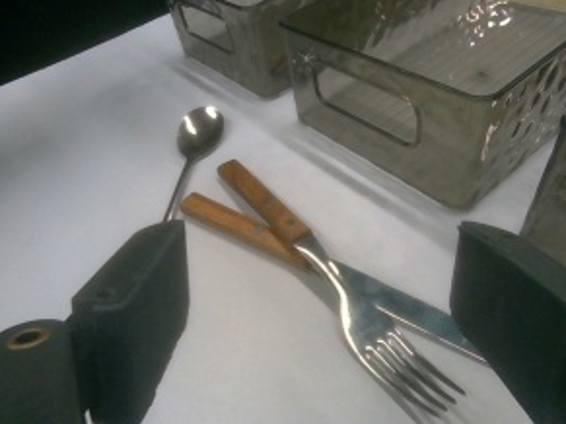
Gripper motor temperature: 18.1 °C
Estimate, in the real 3D scene, the distance from pixel (49, 230) to pixel (176, 12). Answer in mm.
=> 235 millimetres
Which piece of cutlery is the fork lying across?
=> The knife
What depth does the camera see pixel (49, 230) at? Answer in mm.
=> 287 millimetres
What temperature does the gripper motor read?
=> 18.1 °C
Depth of the fork near (360, 325) from the viewer? Answer in mm.
=> 204 millimetres
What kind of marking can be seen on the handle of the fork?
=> Wood grain with metal rivets
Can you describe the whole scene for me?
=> A fork, a knife and a spoon lie on a white surface, with the fork crossing over the knife. Behind them are smoky see-through plastic bins with cut-out handles. Dark gripper fingers reach in from the left and right sides.
